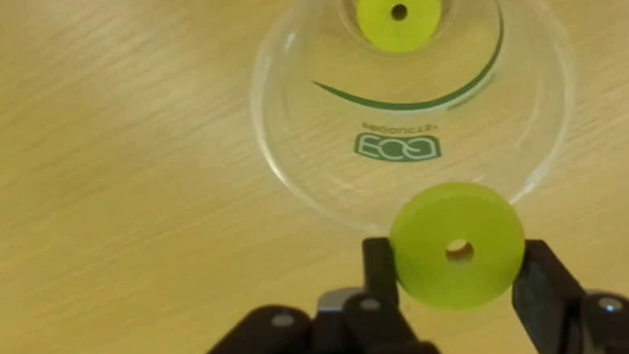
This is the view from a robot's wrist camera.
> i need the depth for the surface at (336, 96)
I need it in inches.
approximately 11.5 in
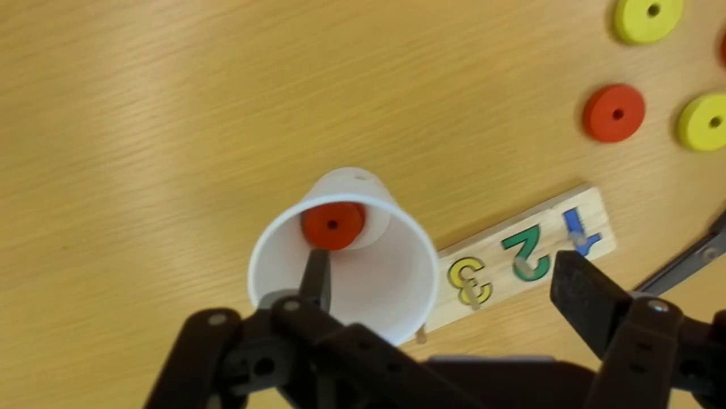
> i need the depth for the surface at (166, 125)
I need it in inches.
approximately 10.9 in
